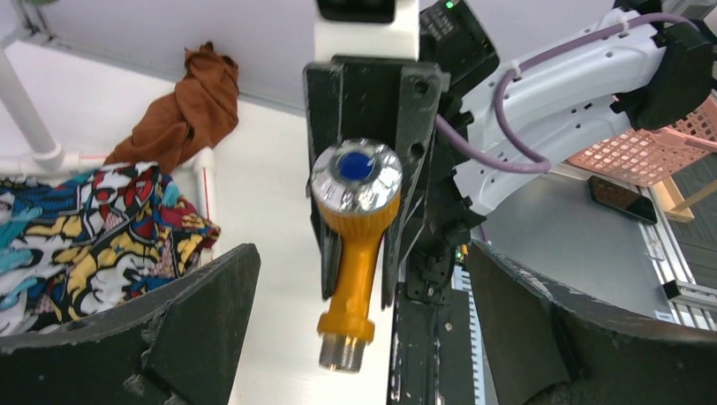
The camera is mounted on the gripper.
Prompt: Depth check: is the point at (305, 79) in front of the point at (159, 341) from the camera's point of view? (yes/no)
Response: No

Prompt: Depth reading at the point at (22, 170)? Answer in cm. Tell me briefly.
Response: Looks like 49.9 centimetres.

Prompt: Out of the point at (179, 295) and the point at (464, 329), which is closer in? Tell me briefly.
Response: The point at (179, 295) sits closer.

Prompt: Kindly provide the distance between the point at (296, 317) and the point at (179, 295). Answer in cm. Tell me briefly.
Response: roughly 42.5 centimetres

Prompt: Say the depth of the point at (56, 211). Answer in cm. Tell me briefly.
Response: That's 45.6 centimetres.

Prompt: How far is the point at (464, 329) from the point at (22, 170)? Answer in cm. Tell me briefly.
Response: I'd say 62.6 centimetres.

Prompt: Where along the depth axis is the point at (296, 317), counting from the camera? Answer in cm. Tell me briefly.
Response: Maybe 49.8 centimetres.

